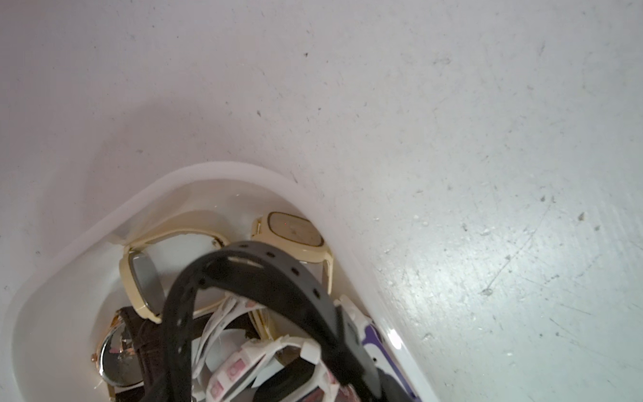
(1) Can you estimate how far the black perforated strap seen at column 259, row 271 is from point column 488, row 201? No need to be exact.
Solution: 14 cm.
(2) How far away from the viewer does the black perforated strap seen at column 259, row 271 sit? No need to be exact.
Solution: 8 cm.
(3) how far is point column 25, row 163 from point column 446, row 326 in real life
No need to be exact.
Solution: 26 cm.
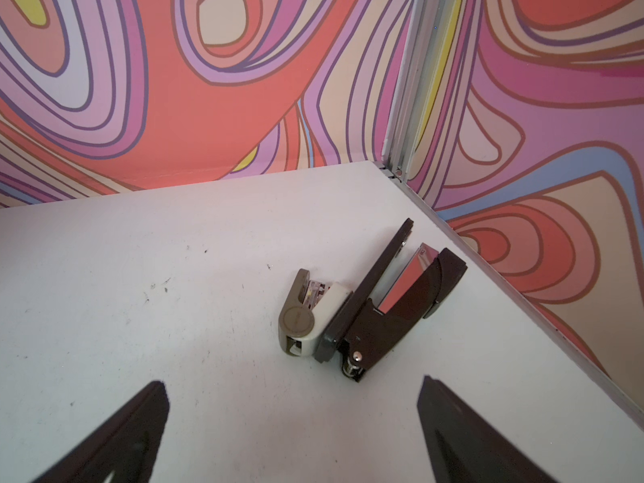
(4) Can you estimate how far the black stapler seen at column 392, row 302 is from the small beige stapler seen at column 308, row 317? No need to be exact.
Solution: 7 cm.
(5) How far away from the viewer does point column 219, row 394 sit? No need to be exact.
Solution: 18 cm.
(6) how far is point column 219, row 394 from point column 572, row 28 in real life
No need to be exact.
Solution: 39 cm.
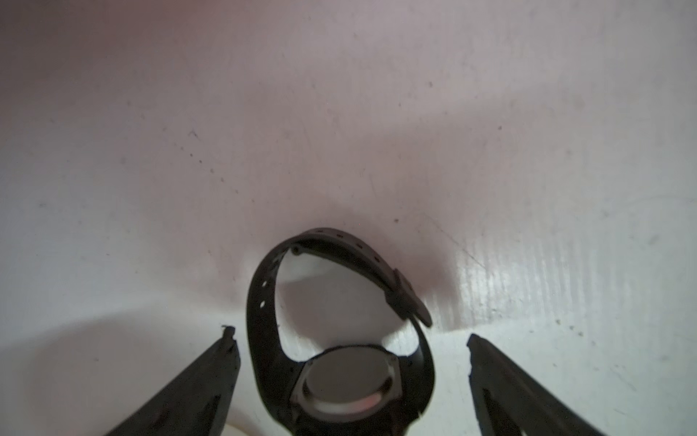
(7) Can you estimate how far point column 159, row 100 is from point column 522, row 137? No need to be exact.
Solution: 13 cm.
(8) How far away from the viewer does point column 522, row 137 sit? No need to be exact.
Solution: 8 cm.
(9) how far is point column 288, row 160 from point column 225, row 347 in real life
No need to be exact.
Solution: 7 cm.
